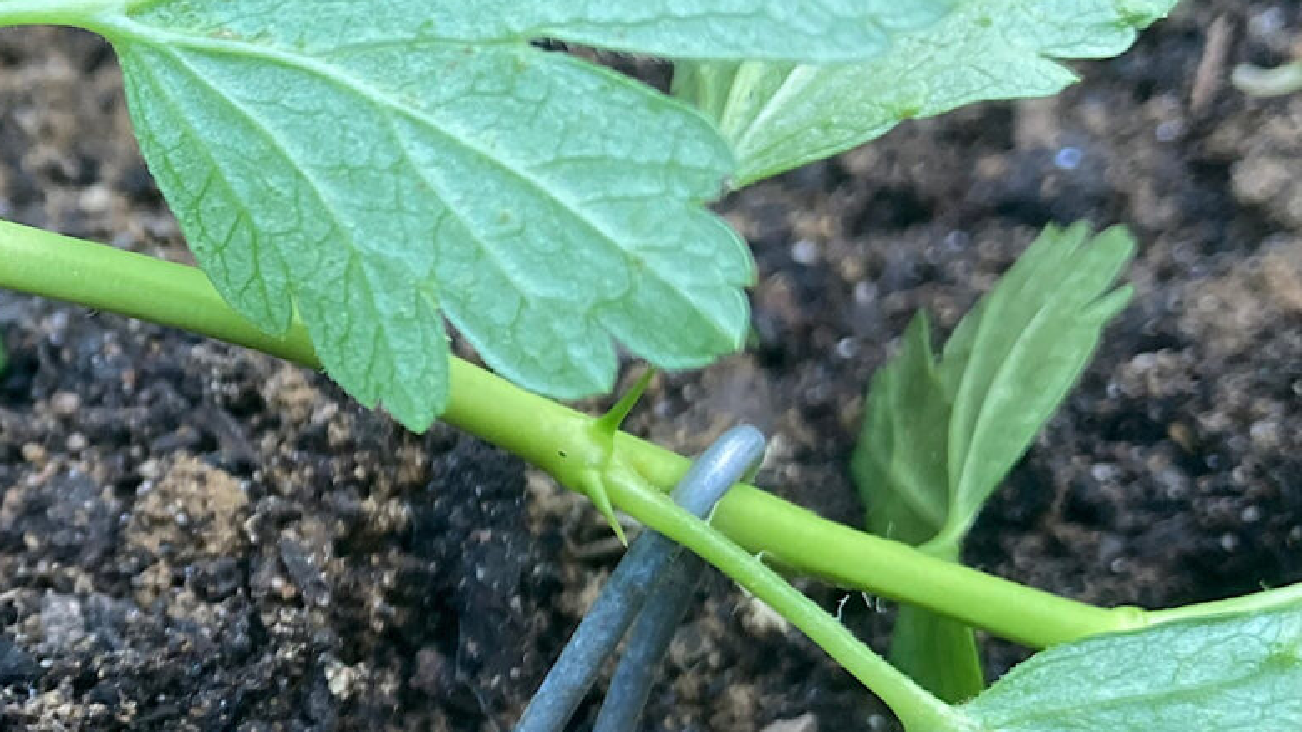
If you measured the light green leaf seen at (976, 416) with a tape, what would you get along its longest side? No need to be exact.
Somewhere around 0.04 meters.

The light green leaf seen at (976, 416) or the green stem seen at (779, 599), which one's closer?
the green stem

